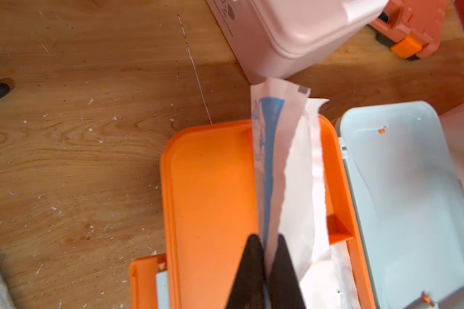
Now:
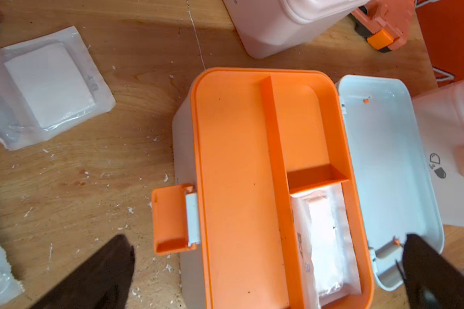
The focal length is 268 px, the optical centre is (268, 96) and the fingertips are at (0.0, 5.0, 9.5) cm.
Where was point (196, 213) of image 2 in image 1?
[167, 294]
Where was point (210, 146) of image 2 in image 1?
[185, 213]
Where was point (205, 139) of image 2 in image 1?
[179, 206]
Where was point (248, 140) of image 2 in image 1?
[230, 201]
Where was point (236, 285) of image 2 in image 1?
out of view
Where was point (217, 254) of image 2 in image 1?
out of view
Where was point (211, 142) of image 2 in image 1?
[187, 209]
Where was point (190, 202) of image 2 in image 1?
[160, 282]
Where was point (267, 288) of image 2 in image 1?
out of view
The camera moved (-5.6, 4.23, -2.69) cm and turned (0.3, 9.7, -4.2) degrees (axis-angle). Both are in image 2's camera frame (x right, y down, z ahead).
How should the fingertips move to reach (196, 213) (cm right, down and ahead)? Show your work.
In image 1: (167, 294)
Lens distortion: small
With the camera's turn undone = (167, 294) rotated by (-0.3, -9.7, 4.2) degrees = (94, 304)
Parallax in x = 94 − 196 = -102 px
Pixels from centre = 94 − 268 = -174 px
Depth = (focal length × move right − pixels from centre × move ahead) ÷ parallax = (268 × (-5.6) − (-174) × (-2.69)) ÷ (-102) = (-1500.8 − 468.06) ÷ (-102) = -1968.86 ÷ (-102) = 19.3 cm
Right of the camera ≈ -5.2 cm
Down from the camera ≈ 7.9 cm
Offset = (right, down, depth) − fingertips = (-5.2, 7.9, 19.3) − (0.0, 5.0, 9.5) = (-5.2, 2.9, 9.8) cm
Is that point where the fingertips would close? no
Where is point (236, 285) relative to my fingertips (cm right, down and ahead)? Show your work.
In image 1: out of view, so can't triangulate
Depth by eye ≈ 21.6 cm
Right of the camera ≈ -2.6 cm
Down from the camera ≈ 14.3 cm
Offset = (right, down, depth) − fingertips = (-2.6, 14.3, 21.6) − (0.0, 5.0, 9.5) = (-2.6, 9.3, 12.1) cm
Is that point where the fingertips would close? no
